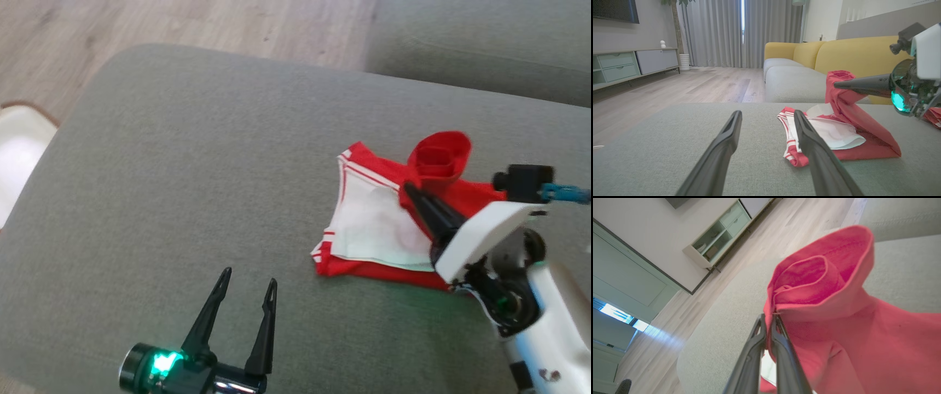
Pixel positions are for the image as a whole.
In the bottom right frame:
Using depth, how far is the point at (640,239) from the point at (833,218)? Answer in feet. 6.8
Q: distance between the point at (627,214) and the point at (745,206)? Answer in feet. 4.8
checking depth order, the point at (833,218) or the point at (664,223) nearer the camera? point at (833,218)
